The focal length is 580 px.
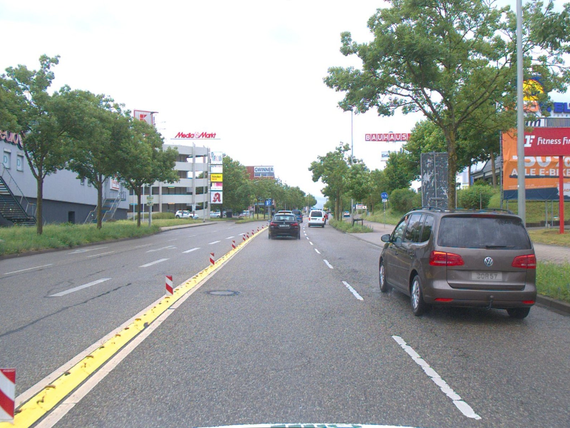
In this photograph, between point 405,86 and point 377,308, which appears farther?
point 405,86

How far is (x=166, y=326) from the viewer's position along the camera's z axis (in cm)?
775

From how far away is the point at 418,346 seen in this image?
22.2 feet

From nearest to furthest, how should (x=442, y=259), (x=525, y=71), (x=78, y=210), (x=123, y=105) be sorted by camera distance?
(x=442, y=259), (x=525, y=71), (x=123, y=105), (x=78, y=210)

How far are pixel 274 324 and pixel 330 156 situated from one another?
67.9 m

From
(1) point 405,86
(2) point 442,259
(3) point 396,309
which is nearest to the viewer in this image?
(2) point 442,259

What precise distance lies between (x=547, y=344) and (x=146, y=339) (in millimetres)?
4869

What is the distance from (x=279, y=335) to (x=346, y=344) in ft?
3.03

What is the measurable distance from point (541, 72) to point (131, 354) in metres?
16.8

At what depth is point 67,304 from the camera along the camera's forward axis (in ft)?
32.4

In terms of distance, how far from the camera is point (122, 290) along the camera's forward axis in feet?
38.6

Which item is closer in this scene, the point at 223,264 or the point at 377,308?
the point at 377,308

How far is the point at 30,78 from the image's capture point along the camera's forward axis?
30.3m

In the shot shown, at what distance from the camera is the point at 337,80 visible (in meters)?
20.3

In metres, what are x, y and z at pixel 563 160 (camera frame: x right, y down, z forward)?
(13.15, -2.39, 27.10)

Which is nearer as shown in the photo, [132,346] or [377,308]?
[132,346]

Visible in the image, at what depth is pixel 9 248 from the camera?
74.7 feet

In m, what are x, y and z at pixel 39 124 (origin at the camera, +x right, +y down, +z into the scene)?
(-11.70, -4.07, 27.37)

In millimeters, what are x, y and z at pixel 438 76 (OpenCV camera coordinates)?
(4792, -4083, 17970)

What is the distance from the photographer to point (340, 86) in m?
20.4

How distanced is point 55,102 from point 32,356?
24.9m

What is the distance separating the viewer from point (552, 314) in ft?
30.1

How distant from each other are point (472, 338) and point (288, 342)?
2296mm
